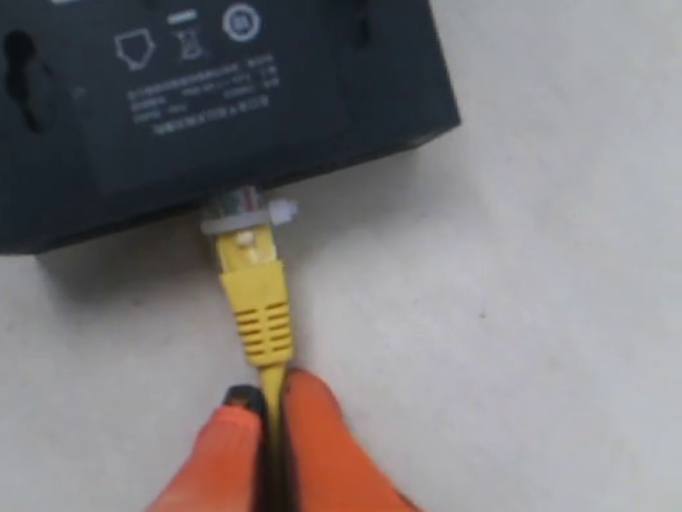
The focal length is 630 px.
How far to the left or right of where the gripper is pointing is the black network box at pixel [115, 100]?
Left by 1.0 in.

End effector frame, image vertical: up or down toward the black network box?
Up.

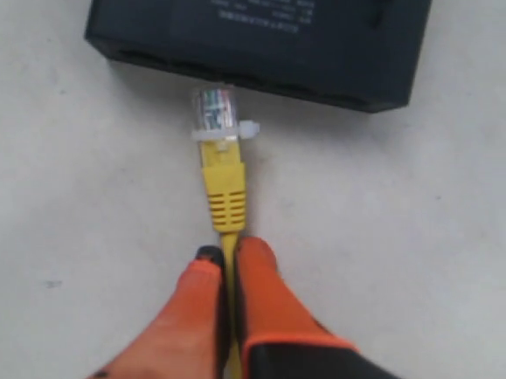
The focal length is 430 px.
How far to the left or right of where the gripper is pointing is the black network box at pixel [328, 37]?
Right by 0.9 in.

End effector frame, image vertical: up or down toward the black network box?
Up.

